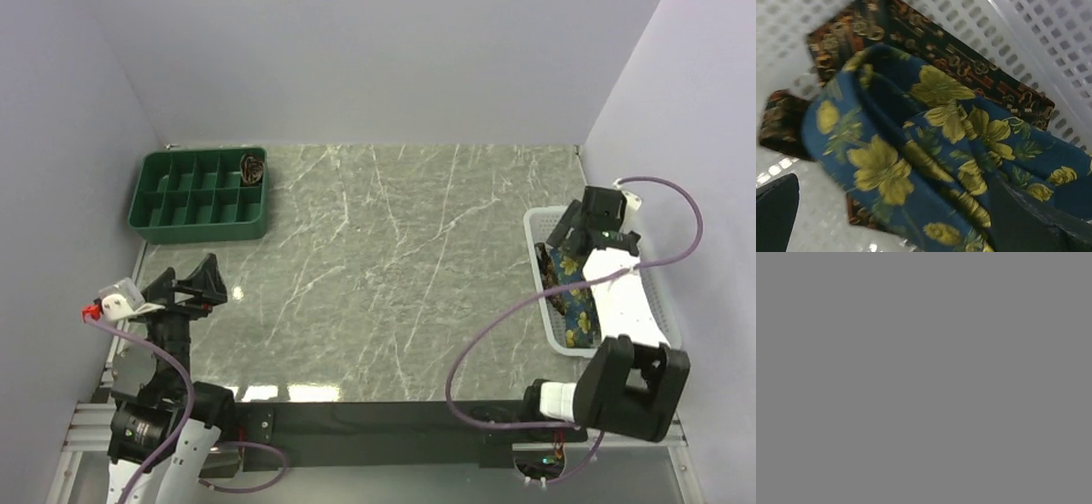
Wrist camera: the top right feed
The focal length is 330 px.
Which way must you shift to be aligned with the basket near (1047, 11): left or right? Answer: For the basket near (1047, 11), it's right.
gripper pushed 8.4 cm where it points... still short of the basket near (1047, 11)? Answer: yes
